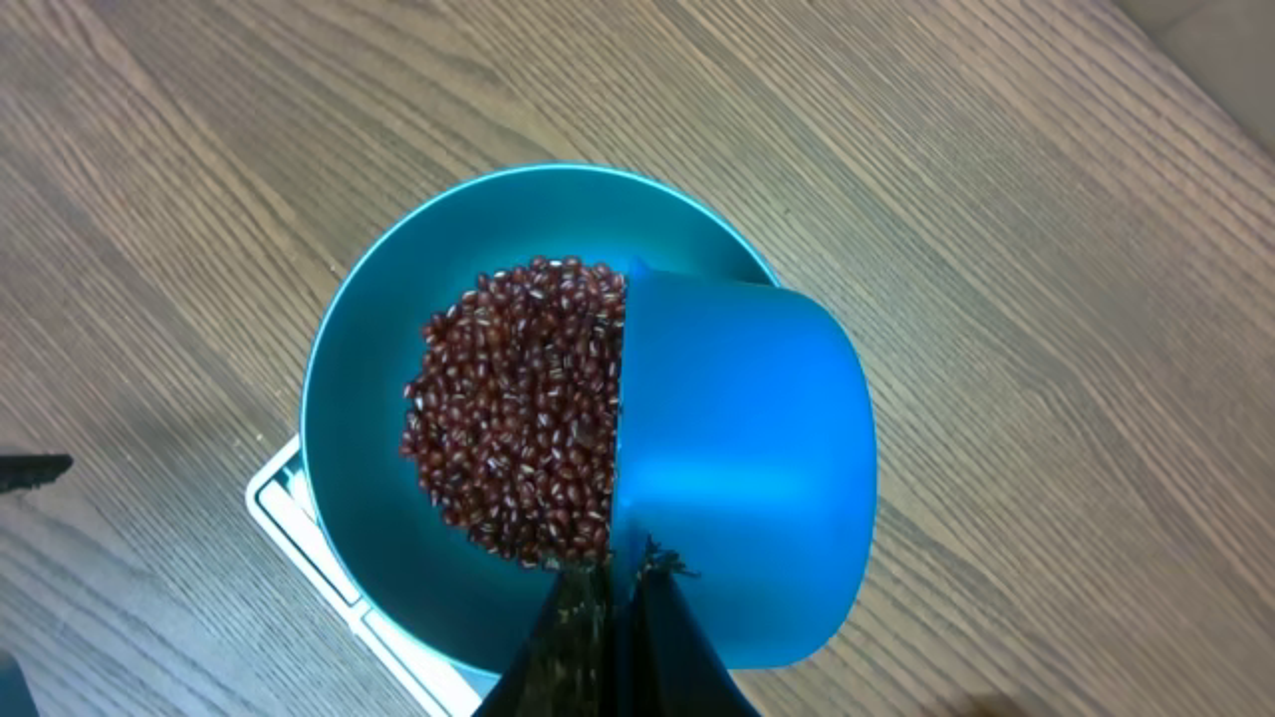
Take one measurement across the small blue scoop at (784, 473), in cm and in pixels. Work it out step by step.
Actual span ≈ 4.1 cm
Endpoints: (617, 463), (876, 479)
Apparent span = √((876 - 617)² + (479 - 463)²) = 259 px
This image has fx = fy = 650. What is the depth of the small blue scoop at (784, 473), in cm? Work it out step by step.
Distance from the camera = focal length · actual span / apparent span = 650 · 4.1 / 259 = 10.3 cm
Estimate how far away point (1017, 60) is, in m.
0.324
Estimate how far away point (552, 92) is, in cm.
31.8
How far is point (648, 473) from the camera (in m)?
0.095
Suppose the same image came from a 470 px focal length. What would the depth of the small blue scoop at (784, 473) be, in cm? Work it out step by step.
Distance from the camera = focal length · actual span / apparent span = 470 · 4.1 / 259 = 7.4 cm
